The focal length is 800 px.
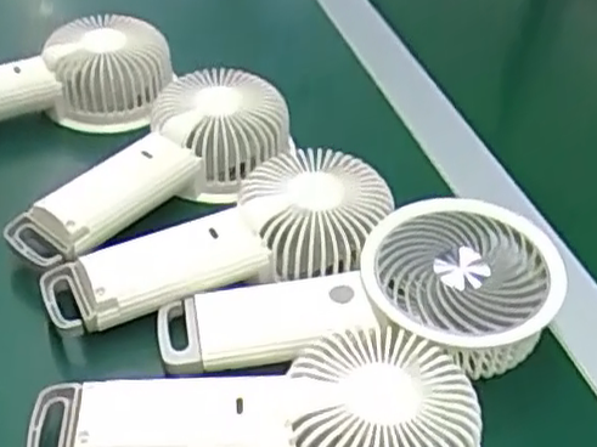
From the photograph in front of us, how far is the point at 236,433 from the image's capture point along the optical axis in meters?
0.31

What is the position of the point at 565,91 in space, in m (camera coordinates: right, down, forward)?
(0.452, -0.223, 1.365)

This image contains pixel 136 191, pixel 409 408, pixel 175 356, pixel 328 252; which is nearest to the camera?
pixel 409 408

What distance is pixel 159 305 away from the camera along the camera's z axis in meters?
0.38

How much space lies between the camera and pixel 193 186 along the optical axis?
45.3cm

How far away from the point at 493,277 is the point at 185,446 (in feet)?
0.53

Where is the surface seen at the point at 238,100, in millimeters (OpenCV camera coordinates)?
(-35, -72, 462)

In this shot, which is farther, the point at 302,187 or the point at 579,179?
the point at 579,179

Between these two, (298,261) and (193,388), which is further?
(298,261)

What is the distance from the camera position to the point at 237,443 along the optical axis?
311mm

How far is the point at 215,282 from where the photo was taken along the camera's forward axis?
15.14 inches

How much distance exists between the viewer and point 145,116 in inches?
19.61

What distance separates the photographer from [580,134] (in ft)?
4.81

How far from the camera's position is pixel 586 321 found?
360mm

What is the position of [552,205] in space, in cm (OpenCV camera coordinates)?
(48.3, -3.4, 153.5)

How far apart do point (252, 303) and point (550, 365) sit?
140mm

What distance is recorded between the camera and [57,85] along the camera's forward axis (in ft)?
1.54

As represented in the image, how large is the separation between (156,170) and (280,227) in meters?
0.09

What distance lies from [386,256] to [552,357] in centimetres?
8.9

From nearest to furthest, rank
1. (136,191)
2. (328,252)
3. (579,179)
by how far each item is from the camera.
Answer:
1. (328,252)
2. (136,191)
3. (579,179)

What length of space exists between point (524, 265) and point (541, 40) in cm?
95.4

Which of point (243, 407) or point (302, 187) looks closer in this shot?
point (243, 407)

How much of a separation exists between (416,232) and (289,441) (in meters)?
0.13
